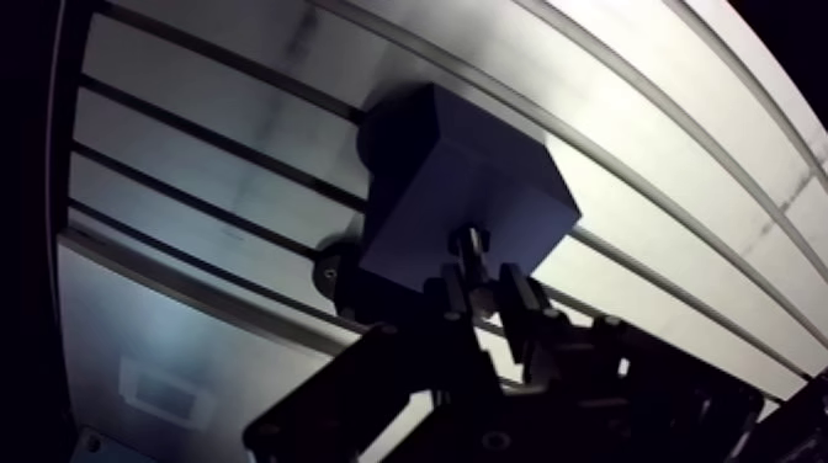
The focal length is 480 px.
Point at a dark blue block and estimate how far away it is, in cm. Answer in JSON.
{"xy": [463, 173], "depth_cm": 18.8}
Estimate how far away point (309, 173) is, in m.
0.27
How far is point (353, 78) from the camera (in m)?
0.23
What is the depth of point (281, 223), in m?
0.29
